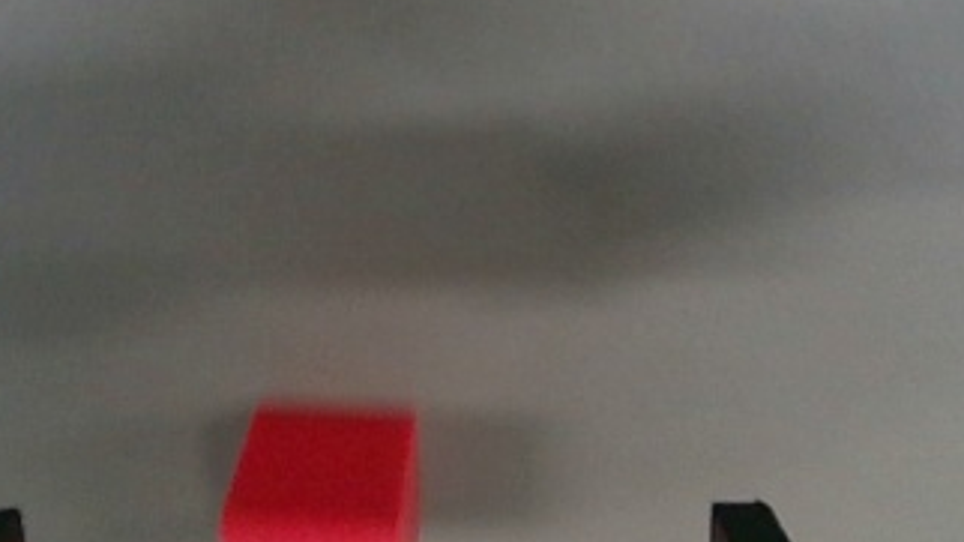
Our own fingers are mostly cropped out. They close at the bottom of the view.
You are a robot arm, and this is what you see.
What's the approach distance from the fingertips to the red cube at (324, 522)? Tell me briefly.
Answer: 34 mm more.
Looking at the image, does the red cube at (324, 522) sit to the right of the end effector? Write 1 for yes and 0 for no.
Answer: 0
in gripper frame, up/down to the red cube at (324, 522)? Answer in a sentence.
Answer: Go 17 mm down.
